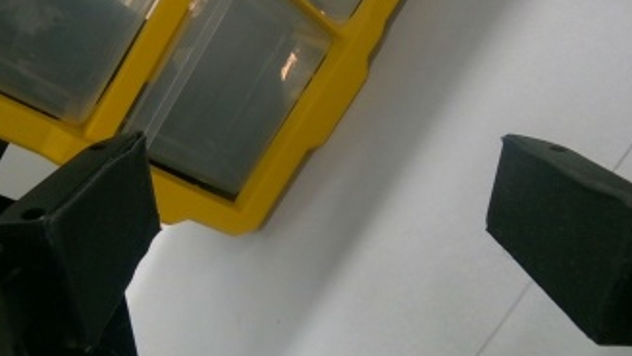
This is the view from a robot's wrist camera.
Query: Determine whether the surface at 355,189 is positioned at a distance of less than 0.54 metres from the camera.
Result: yep
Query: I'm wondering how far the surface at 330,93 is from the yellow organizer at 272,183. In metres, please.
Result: I'd say 0.063 metres.
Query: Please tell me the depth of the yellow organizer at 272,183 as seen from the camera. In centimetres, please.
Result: Its depth is about 25.2 centimetres.
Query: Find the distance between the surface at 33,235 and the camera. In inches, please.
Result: The camera is 2.5 inches from the surface at 33,235.
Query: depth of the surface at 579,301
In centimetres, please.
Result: The camera is 7.8 centimetres from the surface at 579,301.
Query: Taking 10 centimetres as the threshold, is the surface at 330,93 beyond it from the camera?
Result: yep
